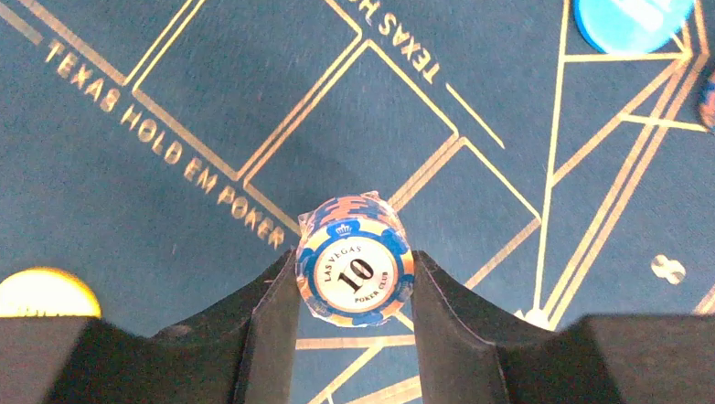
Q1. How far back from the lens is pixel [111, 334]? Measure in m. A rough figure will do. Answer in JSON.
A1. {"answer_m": 0.04}

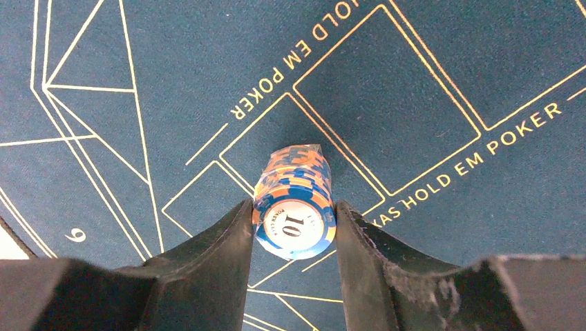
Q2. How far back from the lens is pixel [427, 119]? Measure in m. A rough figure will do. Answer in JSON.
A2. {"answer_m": 0.16}

